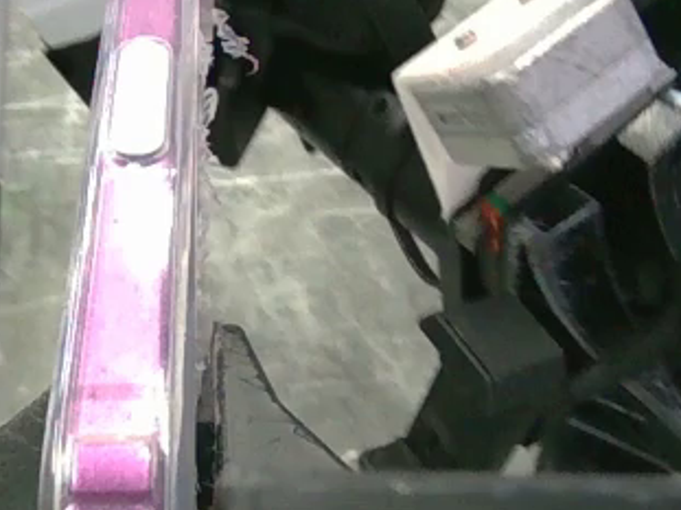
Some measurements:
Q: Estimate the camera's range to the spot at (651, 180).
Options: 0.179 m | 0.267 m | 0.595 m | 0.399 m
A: 0.267 m
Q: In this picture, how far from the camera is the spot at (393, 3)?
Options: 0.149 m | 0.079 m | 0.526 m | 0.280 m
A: 0.280 m
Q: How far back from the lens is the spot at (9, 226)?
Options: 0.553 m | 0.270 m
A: 0.553 m
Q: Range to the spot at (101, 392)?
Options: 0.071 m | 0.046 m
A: 0.071 m
